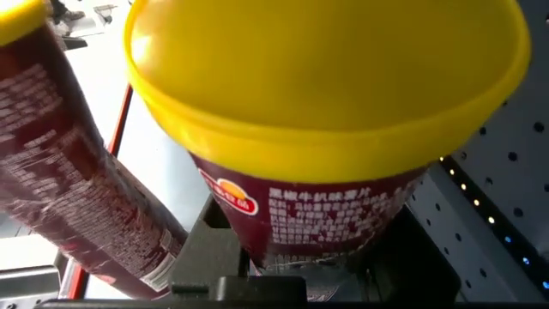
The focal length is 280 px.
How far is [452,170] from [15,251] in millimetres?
569

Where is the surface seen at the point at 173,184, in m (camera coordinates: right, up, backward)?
(-0.104, -0.030, -0.292)

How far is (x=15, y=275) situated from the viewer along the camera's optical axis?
39.9cm

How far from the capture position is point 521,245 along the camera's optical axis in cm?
16.5

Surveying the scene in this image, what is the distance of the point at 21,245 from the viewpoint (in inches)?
16.56

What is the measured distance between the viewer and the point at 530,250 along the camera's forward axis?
0.161m

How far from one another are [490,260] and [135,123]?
0.380 metres

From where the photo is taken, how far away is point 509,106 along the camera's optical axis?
0.524 ft

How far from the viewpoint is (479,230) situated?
18.5cm

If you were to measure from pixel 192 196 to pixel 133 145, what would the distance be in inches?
4.53

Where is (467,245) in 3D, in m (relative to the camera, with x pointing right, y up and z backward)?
(0.131, -0.062, -0.190)

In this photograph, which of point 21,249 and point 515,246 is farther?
point 21,249

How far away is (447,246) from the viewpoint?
0.683 ft

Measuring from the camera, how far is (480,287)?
18.2cm

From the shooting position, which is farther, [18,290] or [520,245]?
[18,290]

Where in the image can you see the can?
[77,197]

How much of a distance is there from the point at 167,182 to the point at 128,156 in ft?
0.229
